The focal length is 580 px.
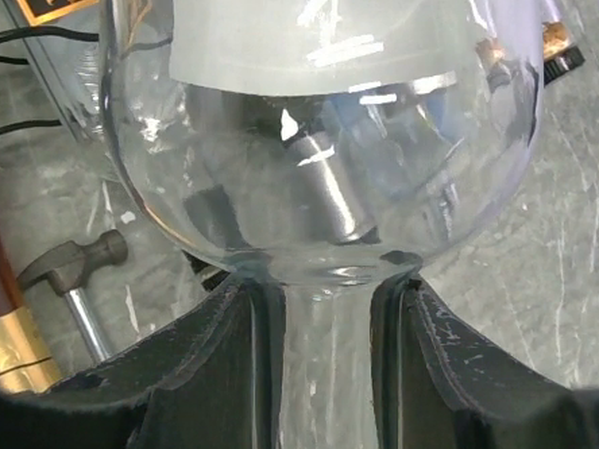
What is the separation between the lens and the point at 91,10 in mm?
259

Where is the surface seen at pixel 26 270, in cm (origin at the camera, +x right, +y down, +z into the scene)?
(-12.7, 2.1, 28.7)

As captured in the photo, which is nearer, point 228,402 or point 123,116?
point 228,402

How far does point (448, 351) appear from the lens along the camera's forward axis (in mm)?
89

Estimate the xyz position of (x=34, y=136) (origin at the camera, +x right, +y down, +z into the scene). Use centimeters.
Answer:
(-13.6, -4.6, 31.5)

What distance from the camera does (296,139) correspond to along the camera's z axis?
11.0 centimetres

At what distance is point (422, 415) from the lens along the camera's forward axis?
0.089 metres

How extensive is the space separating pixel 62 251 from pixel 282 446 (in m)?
0.201

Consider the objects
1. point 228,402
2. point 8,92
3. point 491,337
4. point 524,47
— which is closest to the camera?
point 228,402

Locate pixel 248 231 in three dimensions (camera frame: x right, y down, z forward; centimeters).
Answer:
(-1.0, 0.1, 11.6)

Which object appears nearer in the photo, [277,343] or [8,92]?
[277,343]

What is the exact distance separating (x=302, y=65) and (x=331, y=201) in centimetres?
2.6

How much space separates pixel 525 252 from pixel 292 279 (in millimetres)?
404

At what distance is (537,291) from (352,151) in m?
0.418

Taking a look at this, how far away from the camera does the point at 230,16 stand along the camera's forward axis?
0.108m

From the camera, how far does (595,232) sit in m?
0.537

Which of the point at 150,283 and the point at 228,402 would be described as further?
the point at 150,283

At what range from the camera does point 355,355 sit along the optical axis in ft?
0.433

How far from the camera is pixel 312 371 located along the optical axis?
131 millimetres

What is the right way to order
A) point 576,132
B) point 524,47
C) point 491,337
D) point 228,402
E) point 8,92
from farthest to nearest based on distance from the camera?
point 576,132 > point 491,337 > point 8,92 > point 524,47 > point 228,402

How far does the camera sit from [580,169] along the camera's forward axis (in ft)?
1.808

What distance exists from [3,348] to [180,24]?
177 millimetres

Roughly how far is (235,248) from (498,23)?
0.233ft
